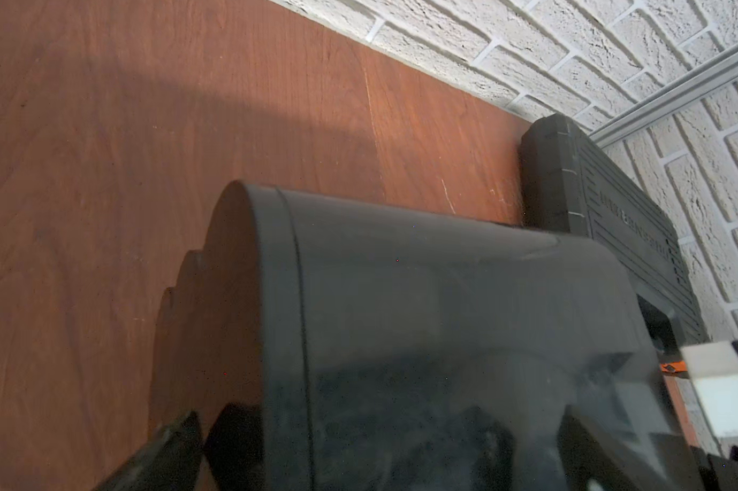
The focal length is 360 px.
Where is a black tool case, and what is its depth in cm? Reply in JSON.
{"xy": [626, 223], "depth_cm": 52.9}
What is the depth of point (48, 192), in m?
0.209
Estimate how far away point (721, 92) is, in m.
0.639
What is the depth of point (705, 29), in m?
0.552
